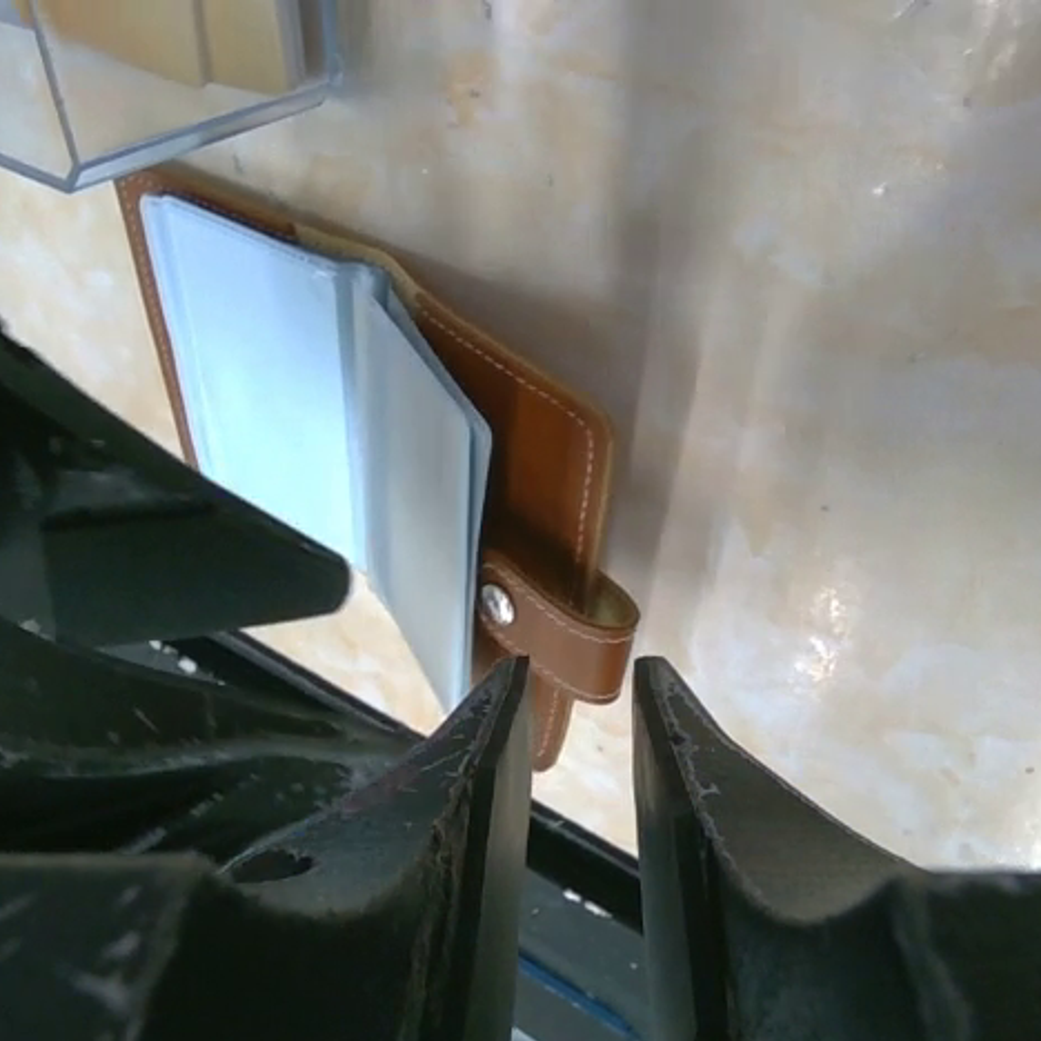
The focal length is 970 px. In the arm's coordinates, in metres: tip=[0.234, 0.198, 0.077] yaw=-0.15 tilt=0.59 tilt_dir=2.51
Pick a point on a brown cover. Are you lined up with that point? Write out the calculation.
Brown cover: pixel (570, 623)
Where the gripper would land: (752, 484)
Gap right in the picture ≈ -0.020 m
Gap up in the picture ≈ -0.018 m
Picture right, in the arm's axes = (cos(yaw), sin(yaw)) = (cos(-0.15), sin(-0.15)) = (0.989, -0.149)
Picture up, in the arm's axes = (-sin(yaw), cos(yaw)) = (0.149, 0.989)
Move = gap right * picture right + gap up * picture up = -0.020 * (0.989, -0.149) + (-0.018) * (0.149, 0.989) = (-0.022, -0.015) m
New position = tip + move = (0.234, 0.198) + (-0.022, -0.015) = (0.212, 0.183) m
Distance to move = sqrt((-0.022)^2 + (-0.015)^2) = 0.027 m
Lined up (within 0.02 m)? 0.027 >= 0.02, so no
